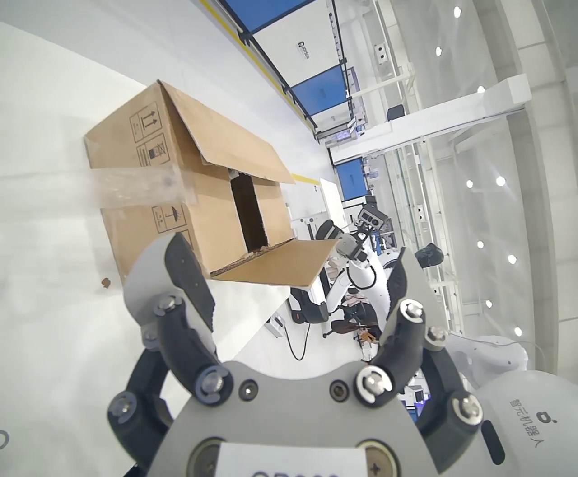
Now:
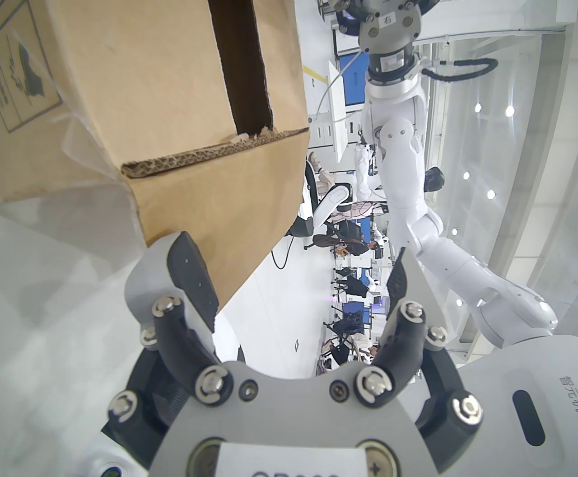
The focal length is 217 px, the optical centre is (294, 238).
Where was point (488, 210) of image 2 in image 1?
[515, 275]
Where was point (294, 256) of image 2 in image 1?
[313, 346]
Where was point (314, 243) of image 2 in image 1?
[333, 329]
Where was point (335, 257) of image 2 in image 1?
[360, 345]
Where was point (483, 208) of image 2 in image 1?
[509, 274]
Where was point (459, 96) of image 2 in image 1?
[448, 177]
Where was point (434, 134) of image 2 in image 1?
[433, 212]
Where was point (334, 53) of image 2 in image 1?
[331, 164]
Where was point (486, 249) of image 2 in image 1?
[528, 317]
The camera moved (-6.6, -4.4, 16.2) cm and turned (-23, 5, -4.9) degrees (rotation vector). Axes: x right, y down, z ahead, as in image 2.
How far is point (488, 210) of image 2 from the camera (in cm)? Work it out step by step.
Same point in image 1: (515, 275)
Lens distortion: too large to triangulate
Depth by eye ~ 603.5 cm
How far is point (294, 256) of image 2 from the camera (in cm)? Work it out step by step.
Same point in image 1: (313, 346)
Lens distortion: small
Without the rotation = (313, 346) rotated by (23, -5, 4.9) degrees = (288, 251)
Parallax in x = 288 - 294 = -6 px, too small to triangulate
Depth by eye ~ 289.2 cm
